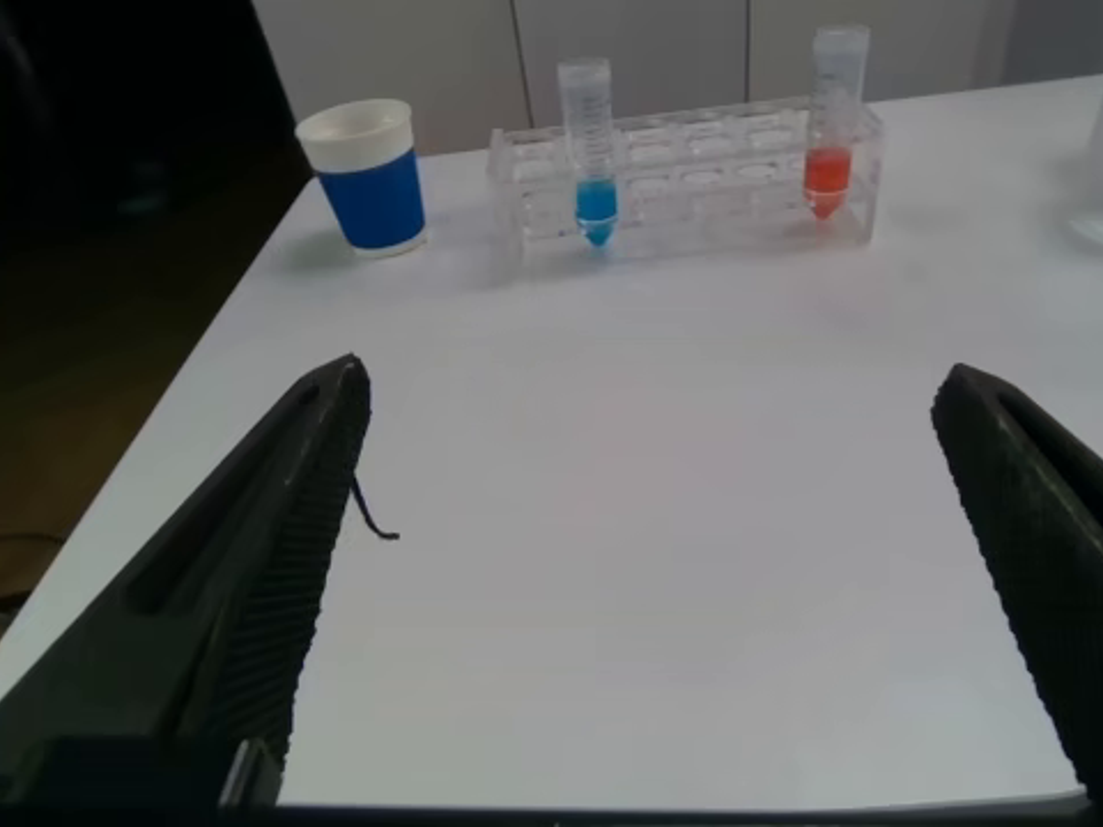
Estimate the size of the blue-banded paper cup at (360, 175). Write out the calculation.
True size ≈ 10.8 cm
Opposite edges: (351, 104), (371, 257)
Size in pixels = √((371 − 351)² + (257 − 104)²) = 154 px
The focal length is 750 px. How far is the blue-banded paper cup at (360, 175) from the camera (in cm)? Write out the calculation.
Distance from the camera = focal length × true size ÷ size in pixels = 750 × 10.8 ÷ 154 = 52.6 cm
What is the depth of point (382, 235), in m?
0.521
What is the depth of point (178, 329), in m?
2.067
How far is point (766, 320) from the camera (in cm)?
42.0
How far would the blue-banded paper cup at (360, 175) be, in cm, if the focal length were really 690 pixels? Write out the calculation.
Distance from the camera = focal length × true size ÷ size in pixels = 690 × 10.8 ÷ 154 = 48.4 cm
